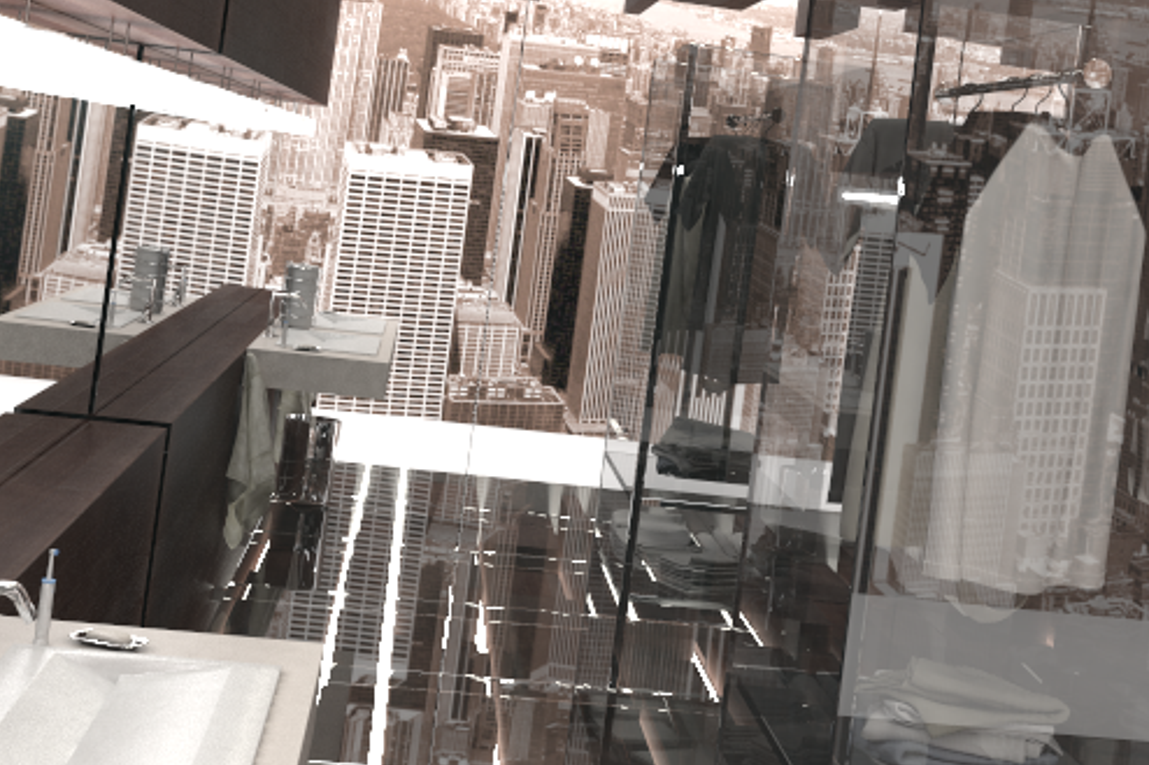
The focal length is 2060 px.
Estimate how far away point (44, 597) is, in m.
2.819
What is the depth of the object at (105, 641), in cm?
287.0
